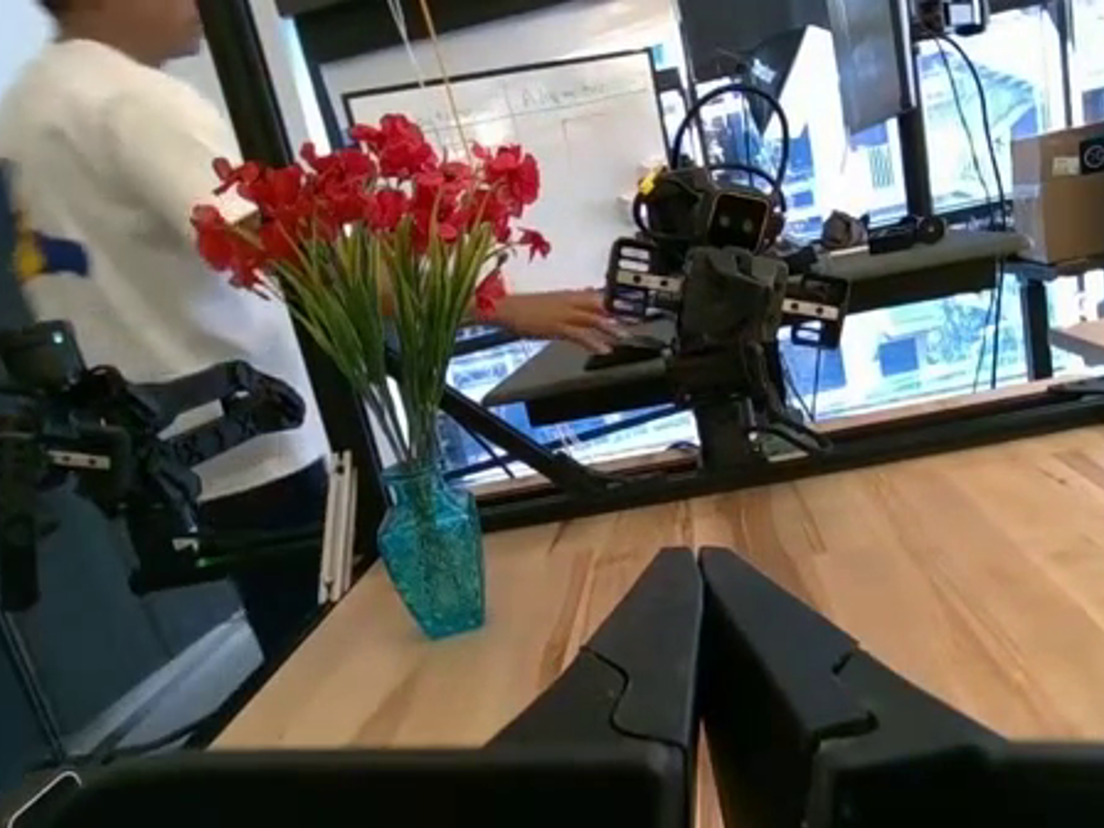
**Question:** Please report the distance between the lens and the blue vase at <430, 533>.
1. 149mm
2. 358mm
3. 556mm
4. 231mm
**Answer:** 3

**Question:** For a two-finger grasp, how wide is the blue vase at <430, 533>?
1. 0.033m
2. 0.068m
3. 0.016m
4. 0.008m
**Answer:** 2

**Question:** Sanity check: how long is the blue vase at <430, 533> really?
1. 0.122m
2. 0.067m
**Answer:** 1

